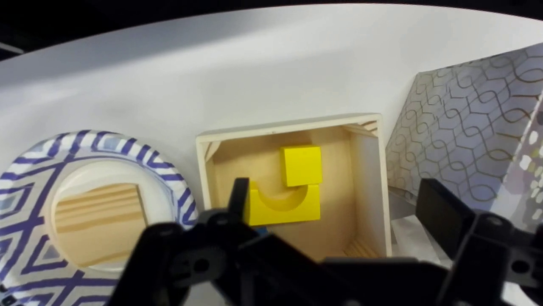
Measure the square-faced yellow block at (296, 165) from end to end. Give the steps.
Real size ≈ 3.1 cm
Endpoints: (281, 167), (321, 164)
Apparent size = √((321 - 281)² + (167 - 164)²) = 40 px
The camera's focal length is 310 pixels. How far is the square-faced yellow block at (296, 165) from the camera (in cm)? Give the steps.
Depth = focal length × real size / apparent size = 310 × 3.1 / 40 = 24.0 cm
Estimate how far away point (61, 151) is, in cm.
21.8
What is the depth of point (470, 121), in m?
0.204
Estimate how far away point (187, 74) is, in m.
0.257
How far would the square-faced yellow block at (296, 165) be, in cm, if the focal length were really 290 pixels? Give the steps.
Depth = focal length × real size / apparent size = 290 × 3.1 / 40 = 22.5 cm
